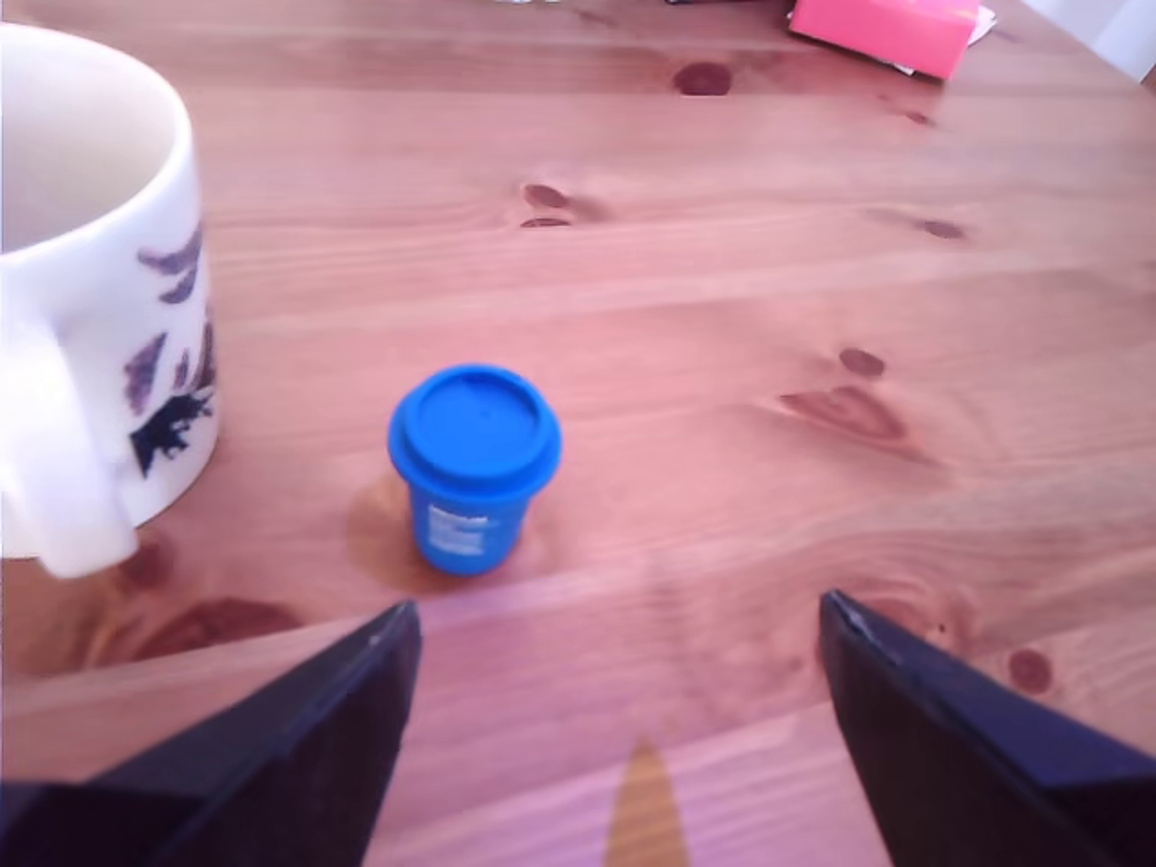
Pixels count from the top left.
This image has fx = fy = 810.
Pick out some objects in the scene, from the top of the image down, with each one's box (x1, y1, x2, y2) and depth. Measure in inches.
- white mug: [0, 23, 219, 578]; 6.1 in
- blue plastic container: [388, 365, 562, 574]; 6.6 in

